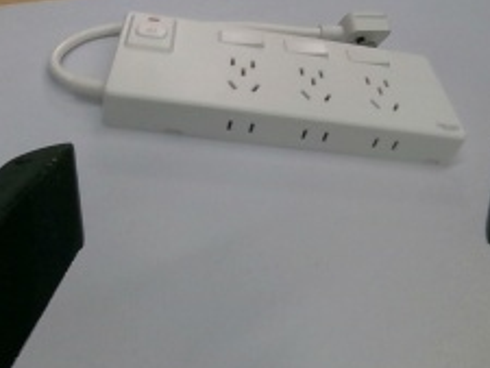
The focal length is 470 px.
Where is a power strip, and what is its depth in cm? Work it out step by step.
Pixel: (227, 81)
Edges: (112, 67), (452, 109)
Size in pixels = √((452 - 112)² + (109 - 67)²) = 343 px
True size ≈ 21.0 cm
Distance from the camera = focal length · true size / size in pixels = 470 · 21.0 / 343 = 28.8 cm
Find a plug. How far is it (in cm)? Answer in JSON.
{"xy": [364, 25], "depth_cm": 34.2}
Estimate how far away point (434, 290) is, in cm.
22.9
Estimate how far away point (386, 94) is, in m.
0.296
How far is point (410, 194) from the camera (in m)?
0.273
